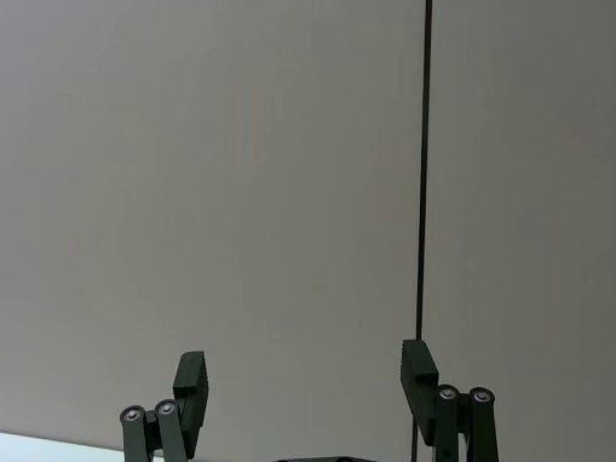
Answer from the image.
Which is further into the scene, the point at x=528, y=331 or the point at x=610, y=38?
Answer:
I think the point at x=528, y=331.
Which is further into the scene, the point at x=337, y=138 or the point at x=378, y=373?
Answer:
I think the point at x=378, y=373.
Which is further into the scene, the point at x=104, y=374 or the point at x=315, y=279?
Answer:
I think the point at x=104, y=374.
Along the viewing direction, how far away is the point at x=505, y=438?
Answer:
About 0.376 meters from the camera.
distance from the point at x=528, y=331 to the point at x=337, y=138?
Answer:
Roughly 0.194 meters in a straight line.
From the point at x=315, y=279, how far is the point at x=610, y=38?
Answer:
0.242 meters or so.
